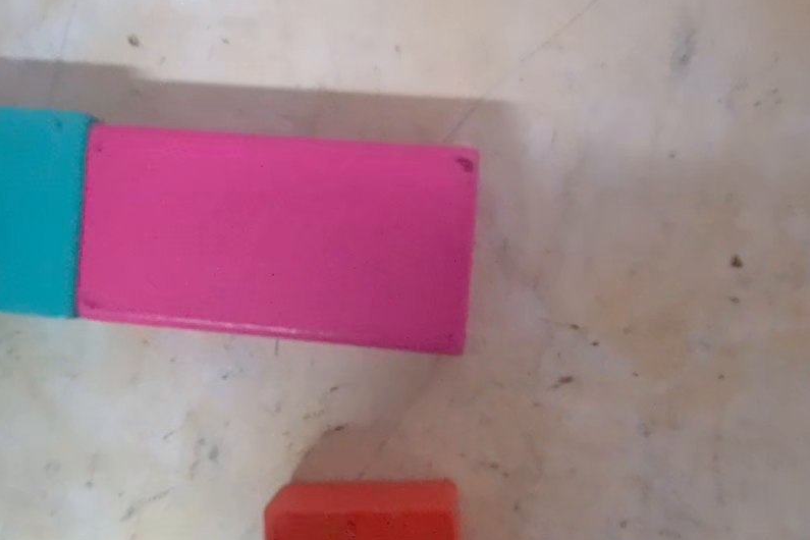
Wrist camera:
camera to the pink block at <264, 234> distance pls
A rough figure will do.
0.10 m
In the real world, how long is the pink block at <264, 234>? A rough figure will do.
0.06 m
